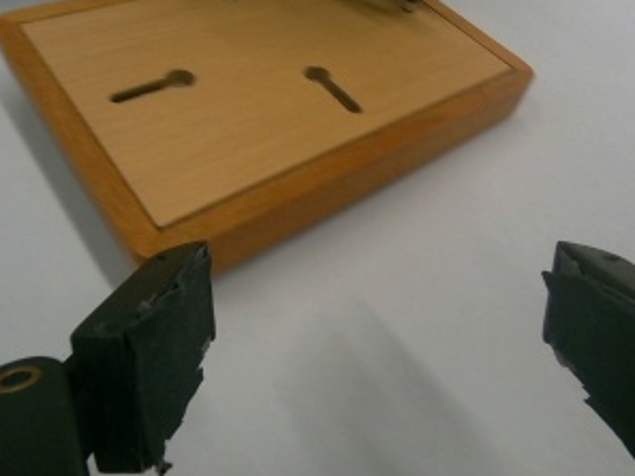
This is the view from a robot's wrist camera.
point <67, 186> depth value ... 16 centimetres
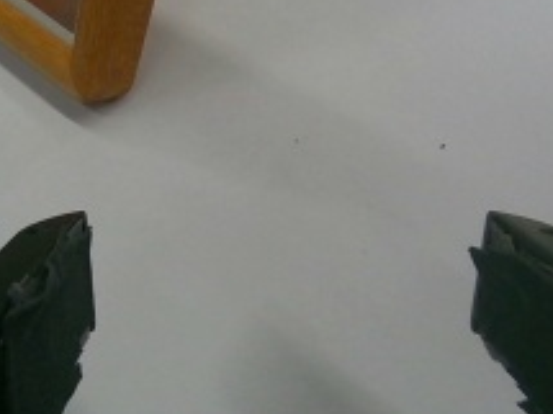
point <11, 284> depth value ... 7 centimetres
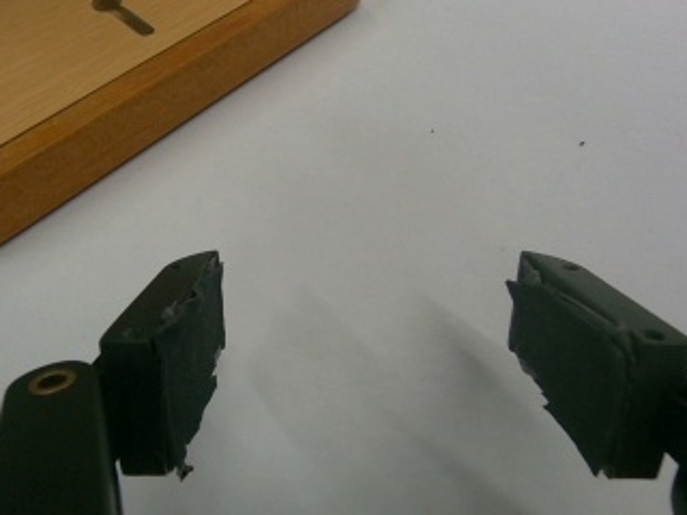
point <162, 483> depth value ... 10 centimetres
